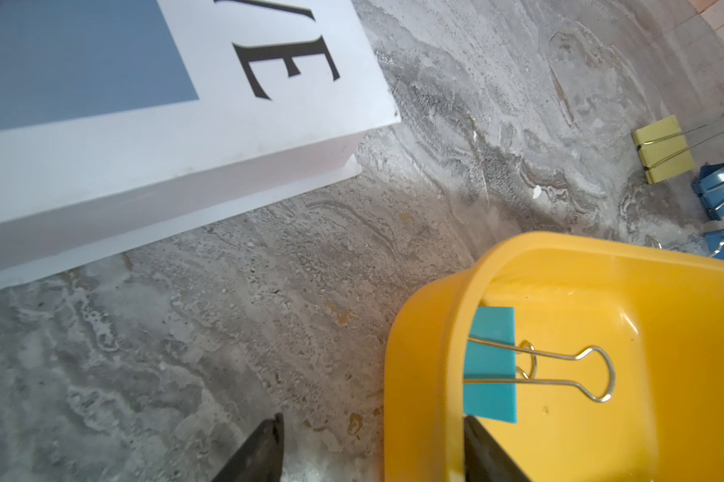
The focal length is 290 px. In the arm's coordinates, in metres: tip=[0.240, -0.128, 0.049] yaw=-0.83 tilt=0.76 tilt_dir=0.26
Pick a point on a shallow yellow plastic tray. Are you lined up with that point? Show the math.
Shallow yellow plastic tray: at (683, 446)
Going straight down, the gripper lands at: (338, 397)
Gap right in the picture ~ 0.233 m
Gap up in the picture ~ -0.045 m
Picture right, in the arm's axes = (cos(yaw), sin(yaw)) = (cos(-0.83), sin(-0.83)) = (0.675, -0.738)
Picture up, in the arm's axes = (-sin(yaw), cos(yaw)) = (0.738, 0.675)
Move = gap right * picture right + gap up * picture up = 0.233 * (0.675, -0.738) + (-0.045) * (0.738, 0.675) = (0.124, -0.202) m
Goal = tip + move = (0.240, -0.128) + (0.124, -0.202) = (0.364, -0.330) m
Length of the move = sqrt(0.124**2 + (-0.202)**2) = 0.237 m
Lined up (within 0.02 m)? 0.237 >= 0.02, so no
